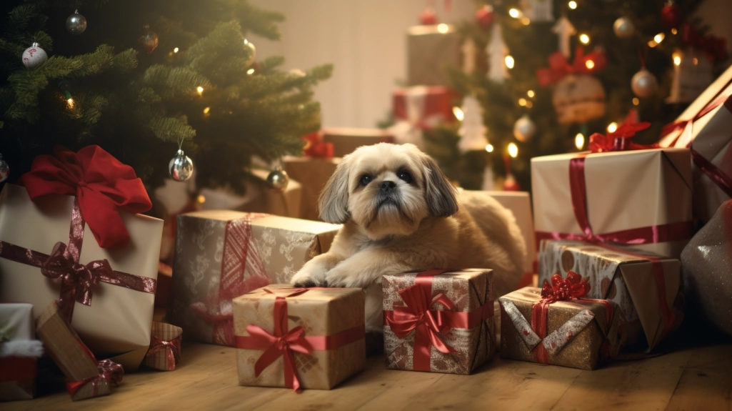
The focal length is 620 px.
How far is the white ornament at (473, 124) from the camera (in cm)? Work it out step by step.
Edge pixels: (468, 95), (474, 150)
True span ≈ 38.7 cm
Apparent span = √((474 - 468)² + (150 - 95)²) = 55 px
Depth = focal length · true span / apparent span = 620 · 38.7 / 55 = 436.3 cm
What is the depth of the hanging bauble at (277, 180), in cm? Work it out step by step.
Edge pixels: (270, 172), (286, 187)
True span ≈ 11.1 cm
Apparent span = √((286 - 270)² + (187 - 172)²) = 22 px
Depth = focal length · true span / apparent span = 620 · 11.1 / 22 = 312.8 cm
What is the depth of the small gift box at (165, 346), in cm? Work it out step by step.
Edge pixels: (169, 324), (159, 370)
True span ≈ 17.1 cm
Apparent span = √((169 - 159)² + (370 - 324)²) = 47 px
Depth = focal length · true span / apparent span = 620 · 17.1 / 47 = 225.6 cm
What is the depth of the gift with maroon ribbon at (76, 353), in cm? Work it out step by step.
Edge pixels: (36, 320), (110, 391)
True span ≈ 32.4 cm
Apparent span = √((110 - 36)² + (391 - 320)²) = 103 px
Depth = focal length · true span / apparent span = 620 · 32.4 / 103 = 195.0 cm
